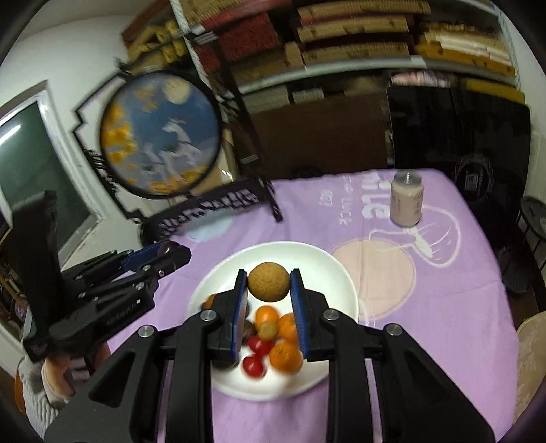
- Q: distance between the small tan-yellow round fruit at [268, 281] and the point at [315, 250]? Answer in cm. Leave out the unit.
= 22.7
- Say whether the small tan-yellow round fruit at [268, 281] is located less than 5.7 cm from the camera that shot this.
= No
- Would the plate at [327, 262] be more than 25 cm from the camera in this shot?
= Yes
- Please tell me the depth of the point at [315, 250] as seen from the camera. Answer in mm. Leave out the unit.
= 328
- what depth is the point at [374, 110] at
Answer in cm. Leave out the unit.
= 80.7
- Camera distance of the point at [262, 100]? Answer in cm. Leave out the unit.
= 101.0
